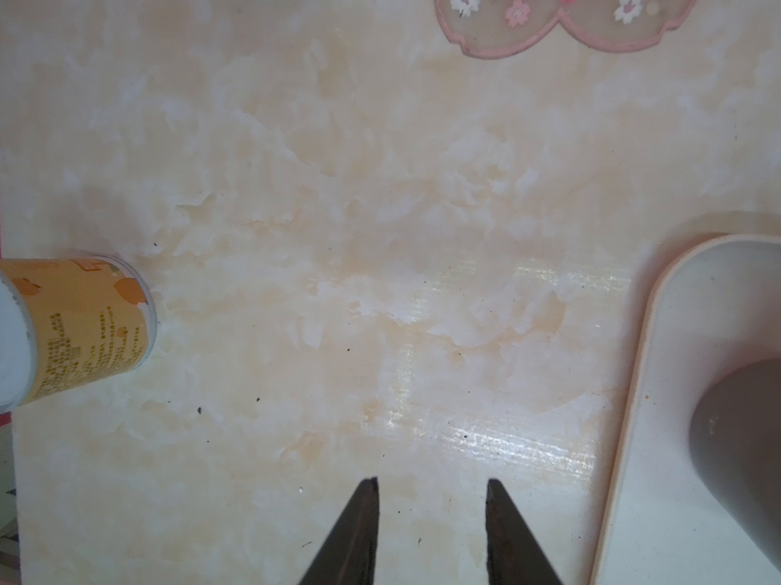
Q: Project the fingertip-to-pull-tab can vector onto the approach axis: how long is it? In metres, please. Tell me briefly.
A: Around 0.083m forward.
Q: You're looking through the wrist camera. How would you move to aim straight at the pull-tab can? In metres, please. Tell me briefly.
A: Slide 0.188m left and 0.001m up.
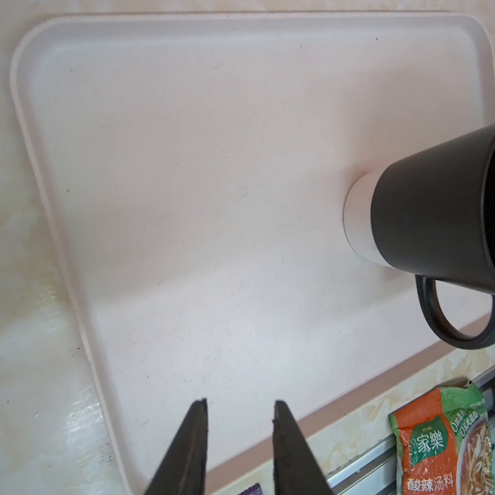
Q: Project the fingertip-to-black cup vector onto the approach axis: how long is it? In metres, please. Tell me briefly.
A: Around 0.063m forward.
Q: You're looking through the wrist camera. How would you move to aim straight at the black cup? In metres, please. Tell me briefly.
A: Slide 0.102m right and 0.039m up.
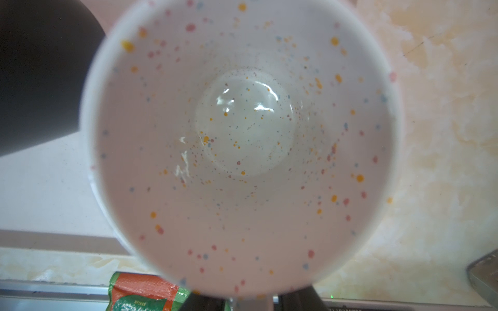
Q: Project the fingertip-to-speckled cup vector onto the approach axis: how long is it? In metres, please. Tell me briefly.
A: Around 0.062m forward.
Q: You're looking through the wrist camera. How would you move to aim straight at the speckled cup? In metres, please. Tell me briefly.
A: Slide 0.006m left and 0.047m up.
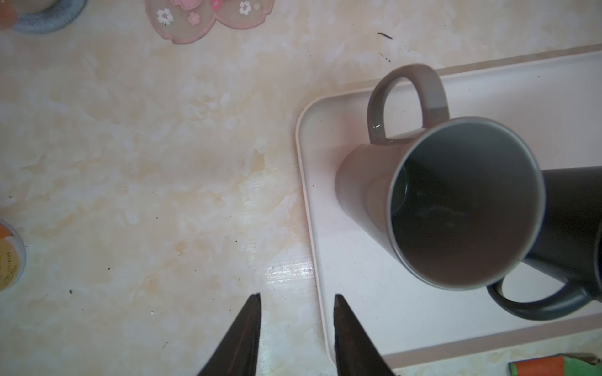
Q: Project the fingertip-to-tray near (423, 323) vector onto the approach axis: how long is it? In metres, please. Tell me briefly.
A: Around 0.077m forward.
Q: You're looking through the wrist camera. How would you move to aim straight at the blue-grey coaster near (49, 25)? In metres, please. Tell me briefly.
A: Slide 0.224m left and 0.123m up.
